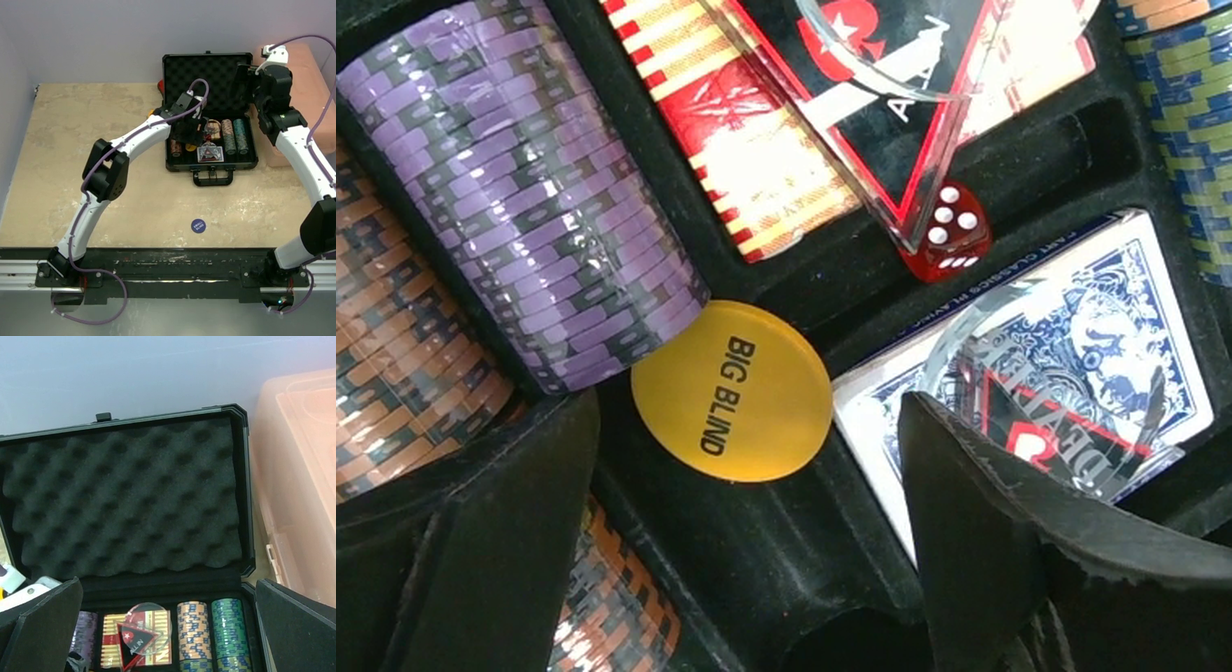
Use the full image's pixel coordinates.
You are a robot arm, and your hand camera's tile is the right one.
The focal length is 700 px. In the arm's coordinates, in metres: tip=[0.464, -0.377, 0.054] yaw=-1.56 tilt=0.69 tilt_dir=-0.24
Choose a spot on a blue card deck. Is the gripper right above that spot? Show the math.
Blue card deck: at (1060, 364)
Where the gripper would land: (739, 387)
Error right in the picture ≈ 0.078 m
Error up in the picture ≈ 0.003 m
Picture right, in the arm's axes = (cos(yaw), sin(yaw)) = (cos(-1.56), sin(-1.56)) = (0.011, -1.000)
Picture up, in the arm's axes = (-sin(yaw), cos(yaw)) = (1.000, 0.011)
Move = error right * picture right + error up * picture up = 0.078 * (0.011, -1.000) + 0.003 * (1.000, 0.011) = (0.004, -0.078) m
Goal = tip + move = (0.464, -0.377) + (0.004, -0.078) = (0.468, -0.455) m
Distance to move = sqrt(0.004^2 + (-0.078)^2) = 0.078 m
Lined up (within 0.02 m)? 0.078 >= 0.02, so no
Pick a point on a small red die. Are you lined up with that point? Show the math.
Small red die: at (945, 231)
Where the gripper would land: (739, 387)
Error right in the picture ≈ 0.046 m
Error up in the picture ≈ 0.036 m
Picture right, in the arm's axes = (cos(yaw), sin(yaw)) = (cos(-1.56), sin(-1.56)) = (0.011, -1.000)
Picture up, in the arm's axes = (-sin(yaw), cos(yaw)) = (1.000, 0.011)
Move = error right * picture right + error up * picture up = 0.046 * (0.011, -1.000) + 0.036 * (1.000, 0.011) = (0.037, -0.046) m
Goal = tip + move = (0.464, -0.377) + (0.037, -0.046) = (0.501, -0.423) m
Distance to move = sqrt(0.037^2 + (-0.046)^2) = 0.059 m
Lined up (within 0.02 m)? 0.059 >= 0.02, so no
